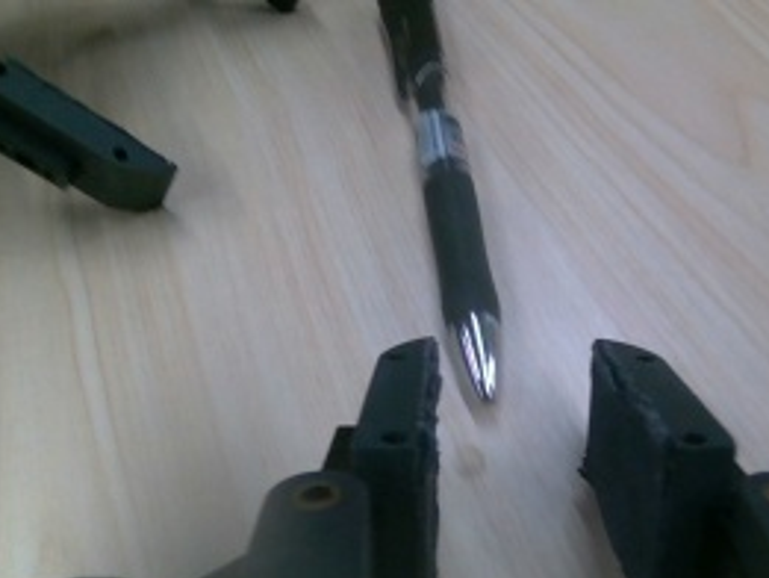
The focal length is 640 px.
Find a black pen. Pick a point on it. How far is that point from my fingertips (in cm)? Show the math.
Where the fingertips would meet: pixel (509, 390), depth ≈ 11.2 cm
Black pen: pixel (469, 299), depth ≈ 13.1 cm
Forward = object depth − fingertip depth = 13.1 − 11.2 = 1.9 cm
Right of the fingertips ≈ -0.7 cm
Down from the fingertips ≈ -1.8 cm
Distance = √(forward² + right² + down²) = √(1.9² + (-0.7)² + (-1.8)²) = 2.7 cm
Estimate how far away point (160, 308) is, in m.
0.15
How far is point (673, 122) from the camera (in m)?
0.16
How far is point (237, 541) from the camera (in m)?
0.12
